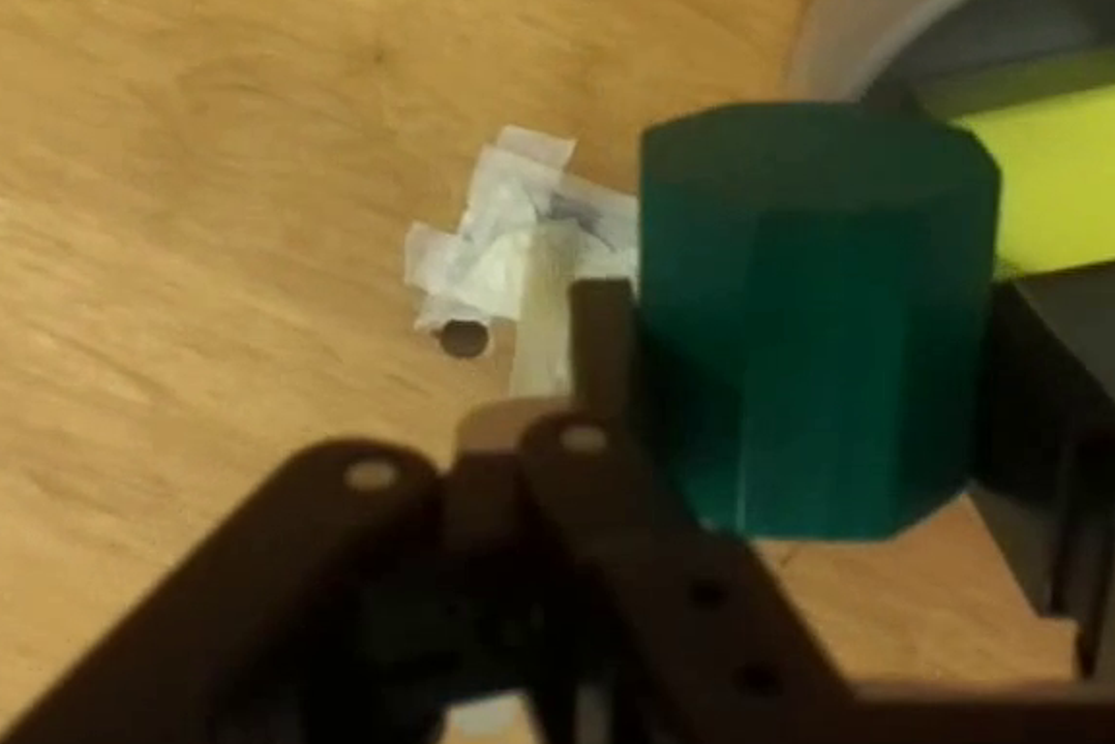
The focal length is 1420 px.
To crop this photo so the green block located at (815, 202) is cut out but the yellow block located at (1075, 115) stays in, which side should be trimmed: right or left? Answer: Left
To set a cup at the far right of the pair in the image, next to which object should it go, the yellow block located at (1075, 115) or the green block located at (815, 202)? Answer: The yellow block
